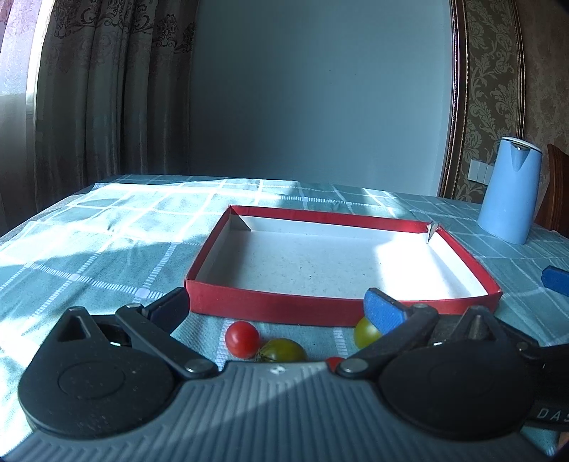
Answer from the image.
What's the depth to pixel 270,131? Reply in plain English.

It's 116.3 centimeters away.

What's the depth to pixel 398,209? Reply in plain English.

It's 53.2 centimeters away.

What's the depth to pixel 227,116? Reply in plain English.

It's 118.2 centimeters away.

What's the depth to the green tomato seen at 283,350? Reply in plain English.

It's 14.9 centimeters away.

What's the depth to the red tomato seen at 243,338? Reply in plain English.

It's 16.8 centimeters away.

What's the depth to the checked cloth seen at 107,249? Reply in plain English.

It's 28.1 centimeters away.

